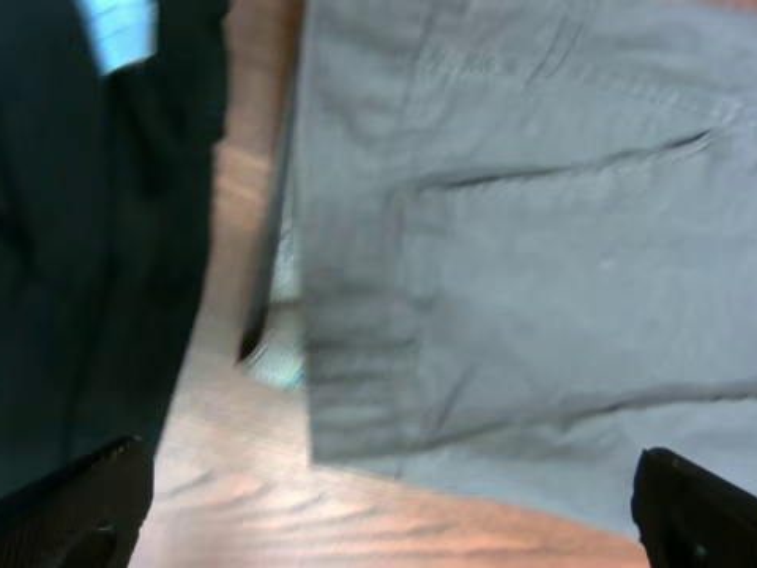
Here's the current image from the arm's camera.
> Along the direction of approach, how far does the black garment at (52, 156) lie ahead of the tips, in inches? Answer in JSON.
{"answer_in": 4.7}
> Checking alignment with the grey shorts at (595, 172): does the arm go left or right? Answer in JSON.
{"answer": "right"}
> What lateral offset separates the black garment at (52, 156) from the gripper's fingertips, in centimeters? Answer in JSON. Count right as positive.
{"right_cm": -12.7}
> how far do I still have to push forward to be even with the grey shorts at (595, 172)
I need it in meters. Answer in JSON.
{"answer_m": 0.192}
